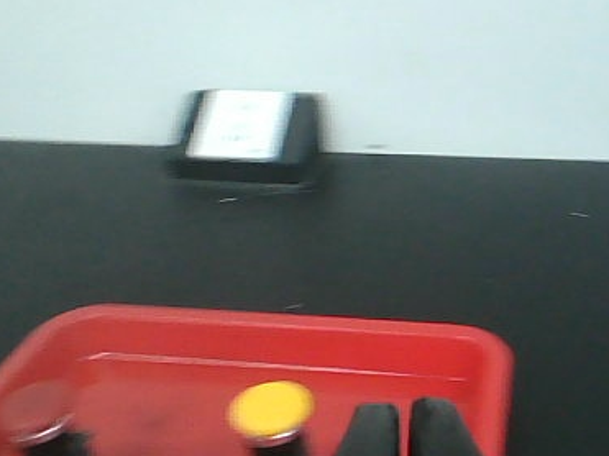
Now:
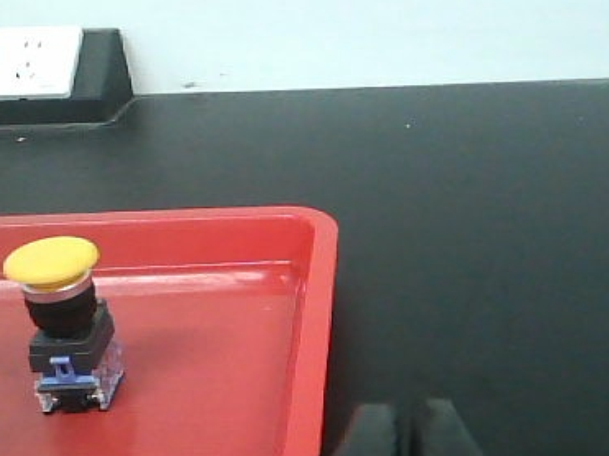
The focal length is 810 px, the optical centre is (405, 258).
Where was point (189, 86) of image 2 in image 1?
[375, 146]
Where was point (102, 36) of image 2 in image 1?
[305, 103]
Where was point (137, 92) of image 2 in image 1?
[328, 150]
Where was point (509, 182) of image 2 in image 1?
out of view
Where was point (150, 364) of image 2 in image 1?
out of view
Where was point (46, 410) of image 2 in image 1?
out of view
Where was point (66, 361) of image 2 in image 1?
out of view
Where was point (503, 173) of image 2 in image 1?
out of view
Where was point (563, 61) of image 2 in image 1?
out of view
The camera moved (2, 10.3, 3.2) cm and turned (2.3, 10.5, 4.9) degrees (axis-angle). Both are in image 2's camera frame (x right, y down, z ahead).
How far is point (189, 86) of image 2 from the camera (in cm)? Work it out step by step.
In image 1: (375, 146)
Lens distortion: small
Without the rotation = (375, 146) rotated by (-2.3, -10.5, -4.9) degrees = (216, 186)
Disparity in y = 186 - 86 = 100 px
Pixels from centre = 186 - 258 = -72 px
Depth = (focal length * move down - pixels from centre * move ahead) / disparity = (810 * 10.3 - (-72) * 3.2) / 100 = (8343 - (-230.4)) / 100 = 8573.4 / 100 = 85.7 cm
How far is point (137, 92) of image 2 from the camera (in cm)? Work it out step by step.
In image 1: (328, 150)
Lens distortion: small
Without the rotation = (328, 150) rotated by (-2.3, -10.5, -4.9) degrees = (167, 193)
Disparity in y = 193 - 92 = 101 px
Pixels from centre = 193 - 258 = -65 px
Depth = (focal length * move down - pixels from centre * move ahead) / disparity = (810 * 10.3 - (-65) * 3.2) / 101 = (8343 - (-208)) / 101 = 8551 / 101 = 84.7 cm
